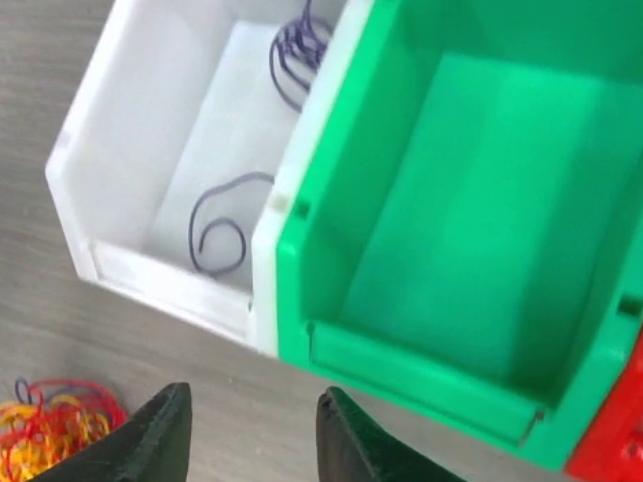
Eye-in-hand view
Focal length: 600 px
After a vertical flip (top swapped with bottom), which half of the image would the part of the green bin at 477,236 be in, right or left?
Right

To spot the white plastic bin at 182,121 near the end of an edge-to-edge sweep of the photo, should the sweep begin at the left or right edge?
Right

